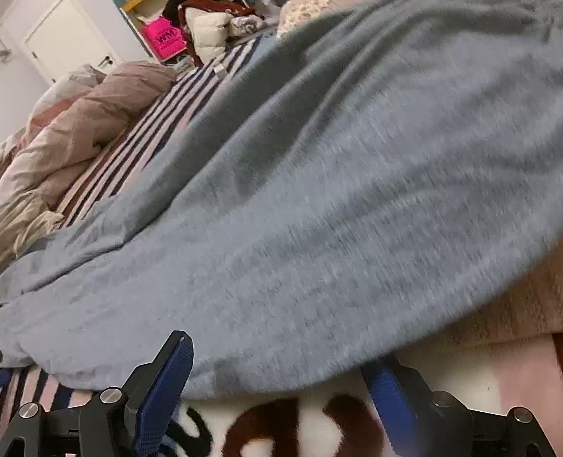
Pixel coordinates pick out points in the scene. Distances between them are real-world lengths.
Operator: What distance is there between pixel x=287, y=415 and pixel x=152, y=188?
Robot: ~22.4 cm
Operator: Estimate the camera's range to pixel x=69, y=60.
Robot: ~237.9 cm
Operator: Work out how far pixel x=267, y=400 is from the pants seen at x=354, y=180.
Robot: ~10.8 cm
